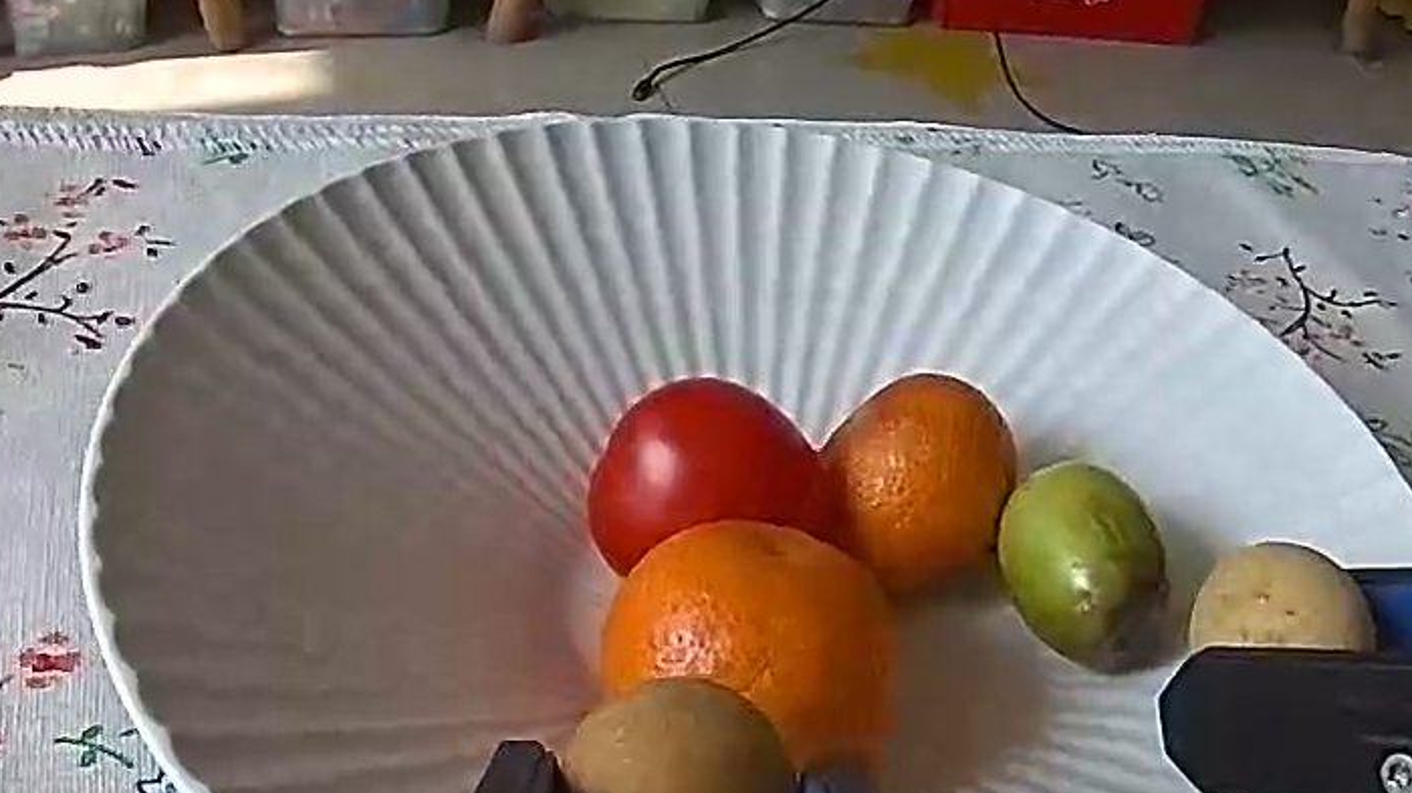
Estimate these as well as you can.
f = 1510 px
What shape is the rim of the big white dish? Round
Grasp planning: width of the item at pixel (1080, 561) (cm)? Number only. 2.6
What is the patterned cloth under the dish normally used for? It is normally used to cover and protect a table.
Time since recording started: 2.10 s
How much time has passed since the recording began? 2.10 s
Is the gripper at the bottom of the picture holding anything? Yes, a brownish round item appears to be between its dark fingers.
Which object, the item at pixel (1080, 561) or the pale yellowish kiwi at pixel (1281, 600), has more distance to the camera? item at pixel (1080, 561)
